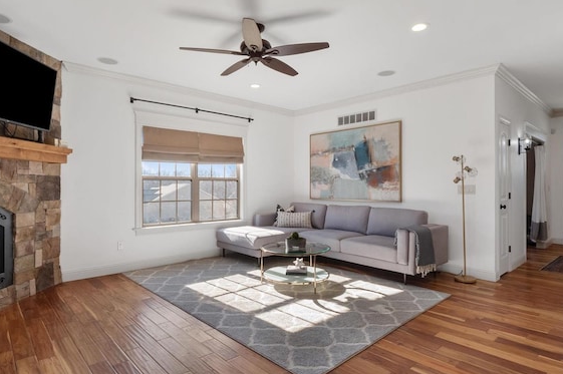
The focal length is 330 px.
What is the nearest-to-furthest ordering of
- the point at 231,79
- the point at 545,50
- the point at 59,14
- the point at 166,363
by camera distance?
the point at 166,363 → the point at 59,14 → the point at 545,50 → the point at 231,79

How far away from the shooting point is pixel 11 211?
3306mm

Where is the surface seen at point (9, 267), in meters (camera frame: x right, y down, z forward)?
(-2.76, 0.81, 3.28)

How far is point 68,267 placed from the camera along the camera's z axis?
402 cm

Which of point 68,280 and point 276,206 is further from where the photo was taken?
point 276,206

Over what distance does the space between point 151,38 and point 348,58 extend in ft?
7.21

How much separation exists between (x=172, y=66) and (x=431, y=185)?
12.7 feet

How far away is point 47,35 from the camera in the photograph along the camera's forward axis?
3.25 m

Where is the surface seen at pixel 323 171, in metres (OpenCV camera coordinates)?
(0.77, -0.28, 6.20)

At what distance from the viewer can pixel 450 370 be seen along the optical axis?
2.22 metres

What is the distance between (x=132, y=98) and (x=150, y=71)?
0.50 metres

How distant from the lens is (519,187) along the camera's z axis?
514cm

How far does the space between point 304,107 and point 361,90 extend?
4.67ft

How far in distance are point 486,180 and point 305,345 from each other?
129 inches

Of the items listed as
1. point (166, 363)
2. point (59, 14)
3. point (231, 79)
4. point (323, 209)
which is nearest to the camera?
point (166, 363)

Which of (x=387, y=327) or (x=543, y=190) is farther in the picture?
(x=543, y=190)

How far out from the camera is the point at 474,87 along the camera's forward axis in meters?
4.41

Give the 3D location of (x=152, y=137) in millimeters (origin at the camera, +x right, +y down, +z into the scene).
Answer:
(-1888, -715, 4795)

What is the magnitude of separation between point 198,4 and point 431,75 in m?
3.28

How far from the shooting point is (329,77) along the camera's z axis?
4.66 metres

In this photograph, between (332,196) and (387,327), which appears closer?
(387,327)

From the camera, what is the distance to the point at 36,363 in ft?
7.23

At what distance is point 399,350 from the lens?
2.48m
